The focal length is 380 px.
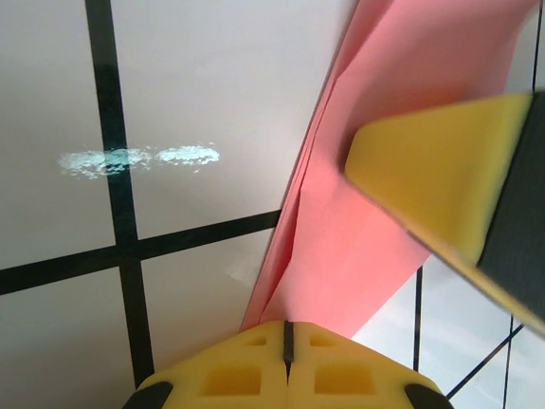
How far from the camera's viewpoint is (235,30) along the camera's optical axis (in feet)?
0.251

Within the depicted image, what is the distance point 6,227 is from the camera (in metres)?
0.058

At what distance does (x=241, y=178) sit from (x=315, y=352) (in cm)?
3.9

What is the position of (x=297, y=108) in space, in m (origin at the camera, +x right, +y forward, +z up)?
(0.006, 0.090, 0.023)

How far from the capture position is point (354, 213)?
108 mm

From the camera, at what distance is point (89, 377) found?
0.224 ft

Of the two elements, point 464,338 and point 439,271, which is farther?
point 464,338

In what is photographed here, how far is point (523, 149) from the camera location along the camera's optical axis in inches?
2.72

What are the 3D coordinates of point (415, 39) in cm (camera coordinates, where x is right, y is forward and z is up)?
(4.4, 11.4, 5.1)

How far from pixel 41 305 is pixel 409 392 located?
2.45 inches

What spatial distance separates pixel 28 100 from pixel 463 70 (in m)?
0.137

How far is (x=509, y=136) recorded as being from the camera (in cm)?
7.0

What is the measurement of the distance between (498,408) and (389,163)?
20.6 cm

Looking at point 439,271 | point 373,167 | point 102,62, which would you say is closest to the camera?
point 102,62

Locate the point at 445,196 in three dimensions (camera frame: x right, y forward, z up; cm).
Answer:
(3.6, 7.6, 0.2)

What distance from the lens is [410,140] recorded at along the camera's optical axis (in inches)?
3.35

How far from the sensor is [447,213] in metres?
0.075

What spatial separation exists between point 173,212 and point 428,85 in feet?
0.312

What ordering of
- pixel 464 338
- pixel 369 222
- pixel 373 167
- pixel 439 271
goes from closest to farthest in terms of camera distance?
pixel 373 167 < pixel 369 222 < pixel 439 271 < pixel 464 338

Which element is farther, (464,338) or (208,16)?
(464,338)

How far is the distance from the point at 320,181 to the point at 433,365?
0.106 metres

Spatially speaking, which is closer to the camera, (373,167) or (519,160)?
(519,160)

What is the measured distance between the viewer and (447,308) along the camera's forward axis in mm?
154
